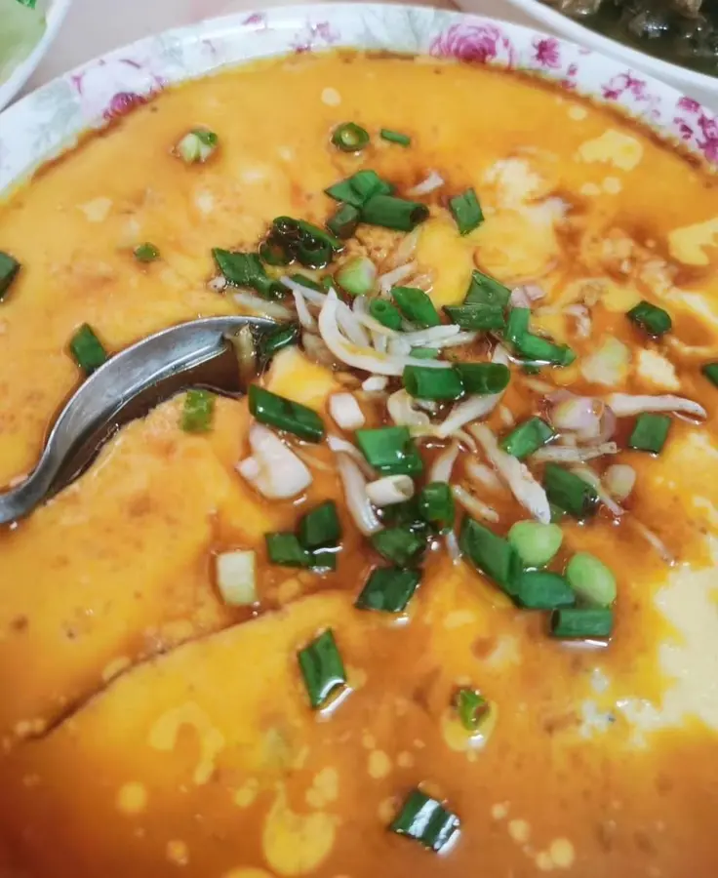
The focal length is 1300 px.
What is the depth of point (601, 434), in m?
0.315
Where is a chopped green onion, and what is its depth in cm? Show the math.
Location: (322, 668)
Opposite edges: (320, 706), (327, 628)
Size in the image = sqrt((327 - 320)^2 + (706 - 628)^2) = 78 px
Real size: about 1.7 cm
Depth = focal length * real size / size in the image = 1300 * 1.7 / 78 = 28.3 cm
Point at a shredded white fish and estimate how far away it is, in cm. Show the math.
Location: (653, 405)
Opposite edges: (606, 401), (704, 409)
Size in the image = sqrt((704 - 606)^2 + (409 - 401)^2) = 98 px
Real size: about 2.4 cm
Depth = focal length * real size / size in the image = 1300 * 2.4 / 98 = 31.8 cm
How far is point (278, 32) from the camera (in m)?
0.375
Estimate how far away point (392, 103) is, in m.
0.372
